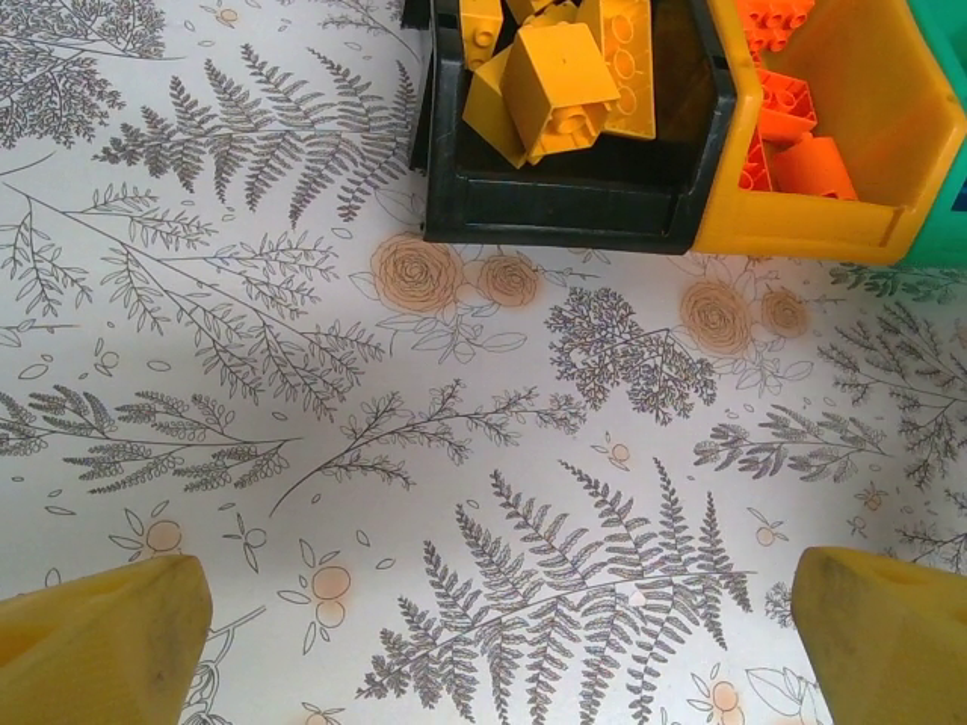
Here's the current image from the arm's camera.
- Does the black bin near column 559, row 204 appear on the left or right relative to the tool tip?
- right
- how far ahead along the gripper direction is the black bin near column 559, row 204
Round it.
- about 7 in
